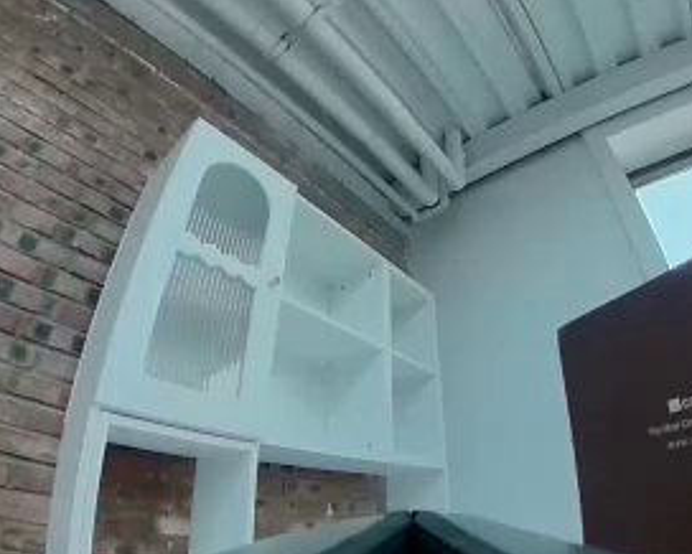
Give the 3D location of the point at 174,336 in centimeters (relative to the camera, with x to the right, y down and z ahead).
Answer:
(-29.6, 9.8, 63.9)

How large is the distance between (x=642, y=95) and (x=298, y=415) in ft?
6.469

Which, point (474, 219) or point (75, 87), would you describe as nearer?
point (75, 87)

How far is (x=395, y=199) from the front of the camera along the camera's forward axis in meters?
1.850

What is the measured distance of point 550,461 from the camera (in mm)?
1126

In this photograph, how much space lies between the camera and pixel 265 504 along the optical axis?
36.79 inches

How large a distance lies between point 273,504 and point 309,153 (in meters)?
1.401

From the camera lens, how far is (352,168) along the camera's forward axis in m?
1.753

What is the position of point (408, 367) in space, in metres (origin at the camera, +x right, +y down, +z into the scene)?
(0.196, 0.288, 1.185)

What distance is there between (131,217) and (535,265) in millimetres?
1485

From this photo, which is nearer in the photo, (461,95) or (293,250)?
(293,250)

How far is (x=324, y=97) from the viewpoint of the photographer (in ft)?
4.685

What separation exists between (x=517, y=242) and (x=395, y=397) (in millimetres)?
914

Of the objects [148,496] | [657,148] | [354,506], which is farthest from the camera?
[657,148]

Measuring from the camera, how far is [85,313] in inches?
31.84

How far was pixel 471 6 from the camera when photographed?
1.441 m

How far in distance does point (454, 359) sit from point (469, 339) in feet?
0.372

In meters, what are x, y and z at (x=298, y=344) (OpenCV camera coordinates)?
(-0.133, 0.187, 1.062)

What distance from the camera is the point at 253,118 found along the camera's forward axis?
59.99 inches

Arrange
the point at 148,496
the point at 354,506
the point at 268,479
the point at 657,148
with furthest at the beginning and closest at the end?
1. the point at 657,148
2. the point at 354,506
3. the point at 268,479
4. the point at 148,496

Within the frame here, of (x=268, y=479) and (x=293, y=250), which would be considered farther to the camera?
(x=293, y=250)

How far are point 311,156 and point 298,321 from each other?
1021mm

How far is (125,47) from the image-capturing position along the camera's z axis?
3.824 ft
